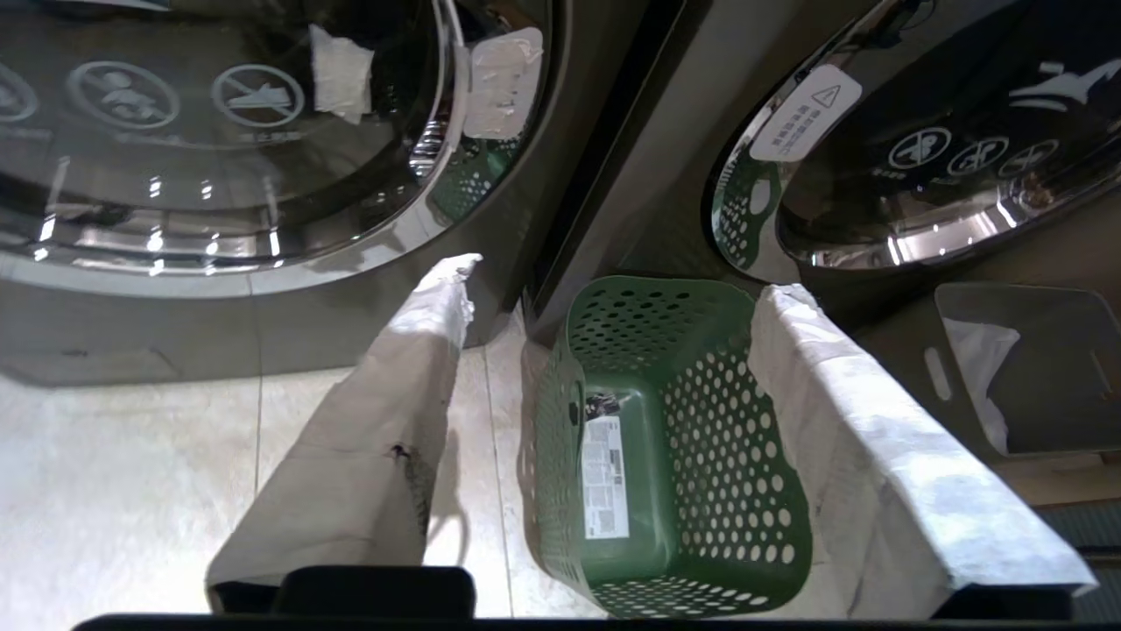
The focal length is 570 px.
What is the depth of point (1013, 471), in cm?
80.6
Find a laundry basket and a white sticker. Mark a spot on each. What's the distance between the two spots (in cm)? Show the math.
Laundry basket: pixel (714, 550), depth ≈ 77.5 cm
White sticker: pixel (601, 450), depth ≈ 92.1 cm
Gap in the image plane ≈ 17.9 cm
Depth gap = 92.1 − 77.5 = 14.6 cm
Total distance = √(gap in the image plane² + depth gap²) = √(17.9² + 14.6²) = 23.1 cm
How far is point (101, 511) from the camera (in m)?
0.73
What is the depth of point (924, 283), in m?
0.87
